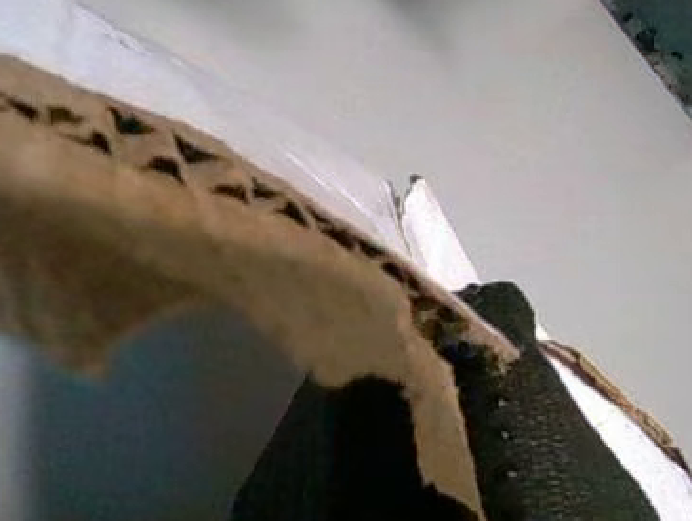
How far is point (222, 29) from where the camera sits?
0.652 feet

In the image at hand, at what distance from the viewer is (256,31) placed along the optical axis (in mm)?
209

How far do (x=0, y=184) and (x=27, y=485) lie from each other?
0.148 feet

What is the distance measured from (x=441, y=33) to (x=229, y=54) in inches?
5.26

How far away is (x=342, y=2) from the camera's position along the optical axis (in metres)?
0.26

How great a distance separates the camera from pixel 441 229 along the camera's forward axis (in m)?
0.15

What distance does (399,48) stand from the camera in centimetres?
26.8

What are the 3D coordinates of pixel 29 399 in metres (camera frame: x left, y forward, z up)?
(0.041, 0.101, -0.018)

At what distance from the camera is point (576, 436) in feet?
0.22

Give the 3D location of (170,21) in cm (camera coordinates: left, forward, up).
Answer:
(4.2, 18.5, 5.7)

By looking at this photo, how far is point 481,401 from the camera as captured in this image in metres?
0.07

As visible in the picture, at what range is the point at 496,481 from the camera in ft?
0.20

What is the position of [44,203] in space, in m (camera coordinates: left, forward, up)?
(0.026, 0.068, 0.005)

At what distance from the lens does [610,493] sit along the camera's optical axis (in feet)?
0.21
